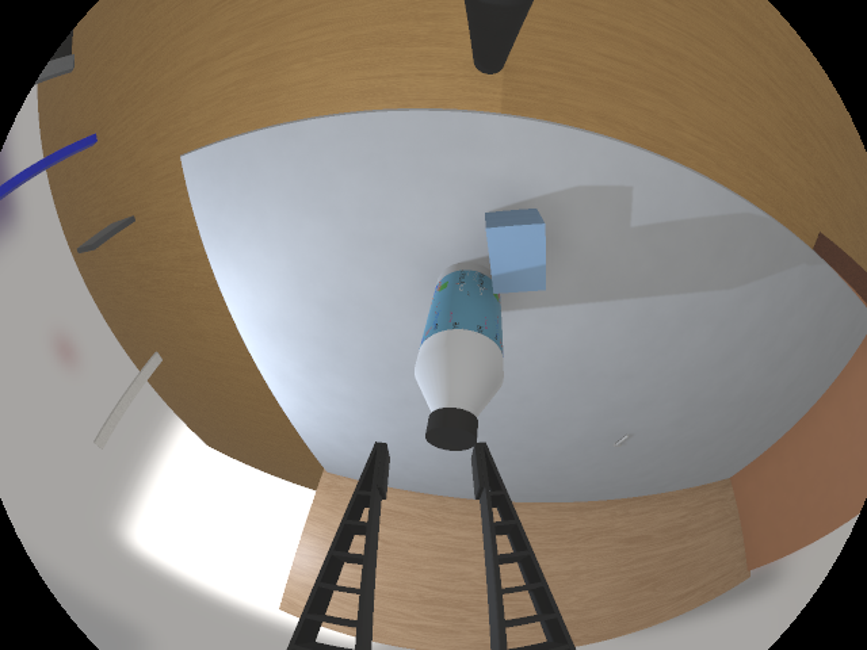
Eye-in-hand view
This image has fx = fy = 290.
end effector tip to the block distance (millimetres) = 150
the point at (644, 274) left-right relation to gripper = right
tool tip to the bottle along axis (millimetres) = 61
